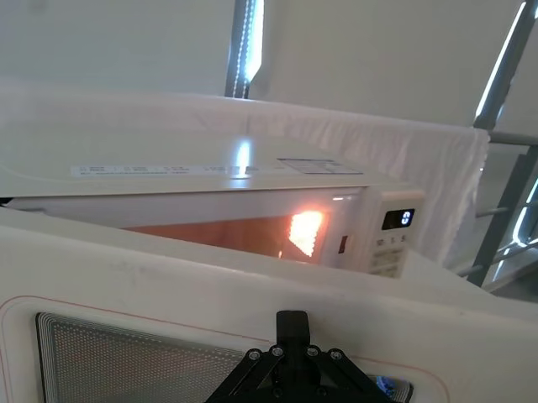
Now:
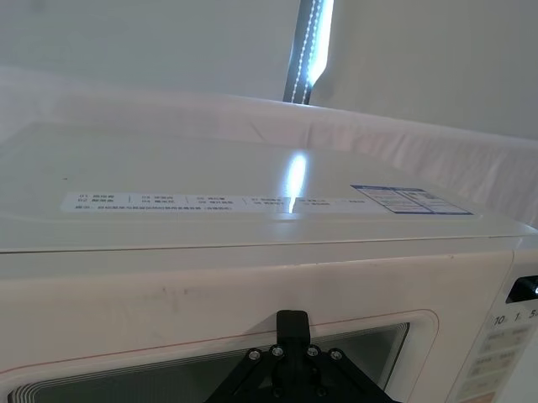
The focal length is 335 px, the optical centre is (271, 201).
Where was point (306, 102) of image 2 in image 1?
[245, 96]
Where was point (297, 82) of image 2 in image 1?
[236, 79]
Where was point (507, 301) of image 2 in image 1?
[382, 228]
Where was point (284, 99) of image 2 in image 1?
[226, 94]
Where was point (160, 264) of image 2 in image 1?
[151, 200]
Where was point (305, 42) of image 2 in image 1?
[242, 43]
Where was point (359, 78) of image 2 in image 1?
[290, 74]
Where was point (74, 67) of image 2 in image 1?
[28, 70]
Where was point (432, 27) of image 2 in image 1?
[349, 29]
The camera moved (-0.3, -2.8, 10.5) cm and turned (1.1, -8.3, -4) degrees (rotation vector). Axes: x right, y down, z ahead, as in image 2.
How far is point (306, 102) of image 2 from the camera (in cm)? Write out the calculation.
Match in image 1: (245, 96)
Lens distortion: small
Without the rotation = (245, 96) rotated by (-1.1, 8.3, 4) degrees = (301, 103)
Disparity in x = 301 - 306 = -5 px, too small to triangulate
Estimated depth ≈ 74.5 cm
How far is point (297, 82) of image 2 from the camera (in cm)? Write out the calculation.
Match in image 1: (236, 79)
Lens distortion: small
Without the rotation = (236, 79) rotated by (-1.1, 8.3, 4) degrees = (293, 86)
Disparity in x = 293 - 297 = -4 px, too small to triangulate
Estimated depth ≈ 72.6 cm
